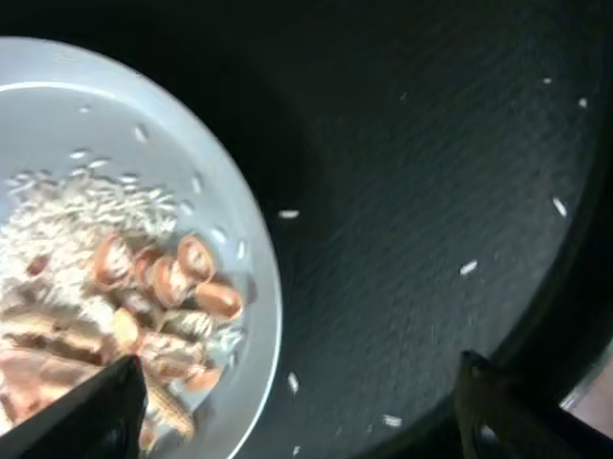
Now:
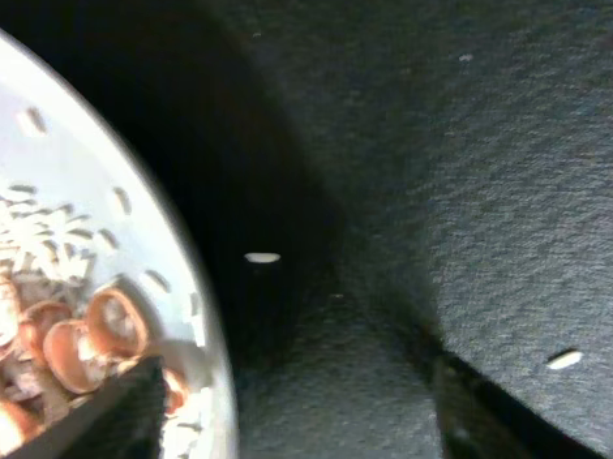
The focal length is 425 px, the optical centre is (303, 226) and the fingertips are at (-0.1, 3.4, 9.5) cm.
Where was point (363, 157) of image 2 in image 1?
[346, 151]
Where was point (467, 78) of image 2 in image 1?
[406, 107]
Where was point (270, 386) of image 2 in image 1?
[293, 299]
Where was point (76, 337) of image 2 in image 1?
[170, 269]
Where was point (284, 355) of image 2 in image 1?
[301, 278]
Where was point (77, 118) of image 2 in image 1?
[178, 129]
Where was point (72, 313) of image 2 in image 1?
[164, 255]
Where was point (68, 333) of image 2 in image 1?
[165, 266]
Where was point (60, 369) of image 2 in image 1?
[160, 290]
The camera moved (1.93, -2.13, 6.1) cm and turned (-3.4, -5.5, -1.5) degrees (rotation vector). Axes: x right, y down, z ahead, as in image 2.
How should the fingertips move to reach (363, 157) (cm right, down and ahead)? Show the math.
In image 1: (346, 151)
Lens distortion: small
With the camera's turn undone = (346, 151) rotated by (3.4, 5.5, 1.5) degrees = (391, 125)
Parallax in y = 125 - 157 = -32 px
Pixels from centre = 125 - 226 = -101 px
Depth = (focal length * move down - pixels from centre * move ahead) / parallax = (425 * (-2.13) - (-101) * 6.1) / (-32) = (-905.25 - (-616.1)) / (-32) = -289.15 / (-32) = 9.0 cm
Right of the camera = (x - centre x) * depth / focal length = (363 - 303) * 9.0 / 425 = 1.3 cm
Down from the camera = (y - centre y) * depth / focal length = (157 - 226) * 9.0 / 425 = -1.5 cm
From the fingertips = (right, down, depth) - fingertips = (1.3, -1.5, 9.0) - (-0.1, 3.4, 9.5) = (1.4, -4.9, -0.5) cm
Is that point where the fingertips would close? no
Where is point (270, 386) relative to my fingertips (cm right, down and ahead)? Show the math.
In image 1: (293, 299)
Lens distortion: small
With the camera's turn undone = (293, 299) rotated by (3.4, 5.5, 1.5) degrees = (332, 274)
Parallax in y = 274 - 386 = -112 px
Pixels from centre = 274 - 226 = 48 px
Depth = (focal length * move down - pixels from centre * move ahead) / parallax = (425 * (-2.13) - 48 * 6.1) / (-112) = (-905.25 - 292.8) / (-112) = -1198.05 / (-112) = 10.7 cm
Right of the camera = (x - centre x) * depth / focal length = (270 - 303) * 10.7 / 425 = -0.8 cm
Down from the camera = (y - centre y) * depth / focal length = (386 - 226) * 10.7 / 425 = 4.0 cm
From the fingertips = (right, down, depth) - fingertips = (-0.8, 4.0, 10.7) - (-0.1, 3.4, 9.5) = (-0.7, 0.6, 1.2) cm
Is that point where the fingertips would close? maybe
